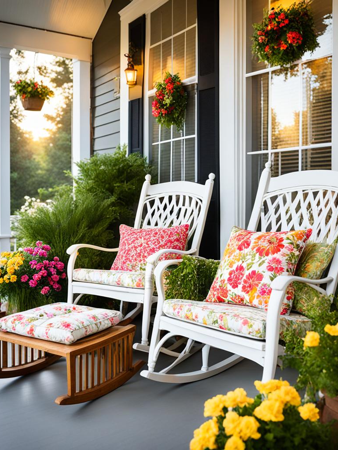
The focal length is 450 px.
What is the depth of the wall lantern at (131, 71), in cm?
437.9
